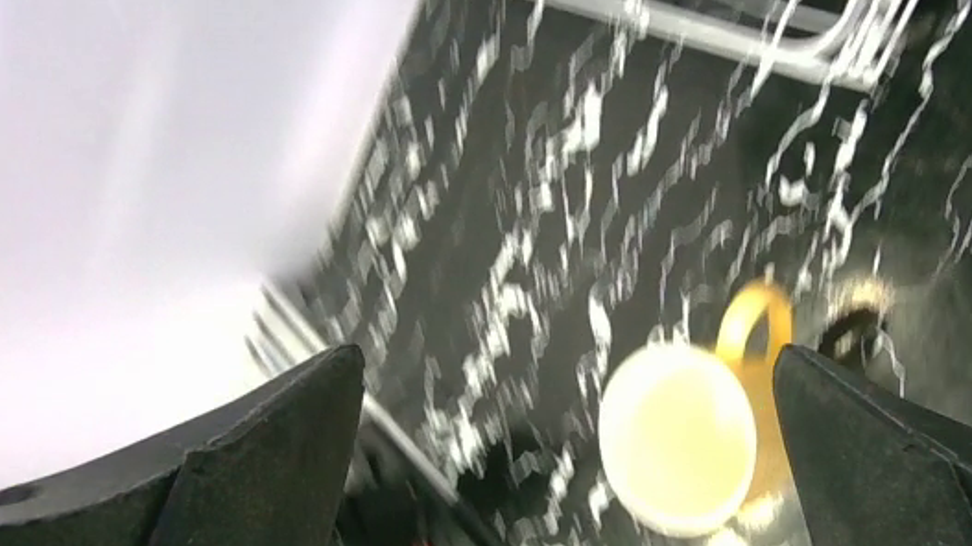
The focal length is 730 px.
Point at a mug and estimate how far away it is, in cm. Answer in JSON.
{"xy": [688, 432], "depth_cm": 32.3}
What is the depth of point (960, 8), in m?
0.360
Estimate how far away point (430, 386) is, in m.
0.582
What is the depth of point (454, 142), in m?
0.590
